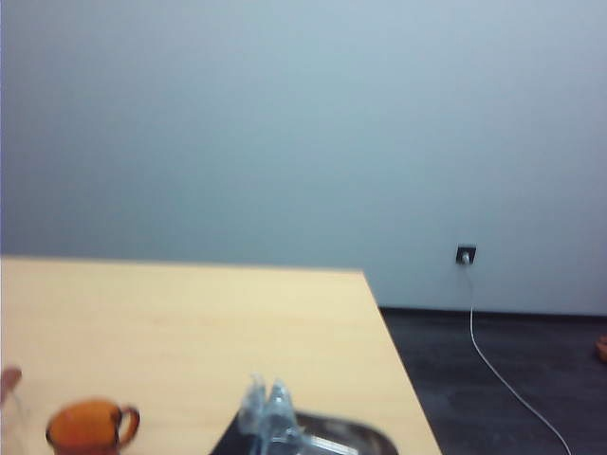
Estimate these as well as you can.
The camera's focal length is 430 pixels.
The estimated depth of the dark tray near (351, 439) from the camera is 0.402 m.
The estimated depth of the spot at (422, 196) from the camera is 1.927 m.
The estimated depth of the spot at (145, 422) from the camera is 0.453 m.
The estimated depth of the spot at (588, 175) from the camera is 1.939 m.
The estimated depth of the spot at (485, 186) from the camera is 1.932 m.
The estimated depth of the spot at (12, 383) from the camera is 0.431 m.
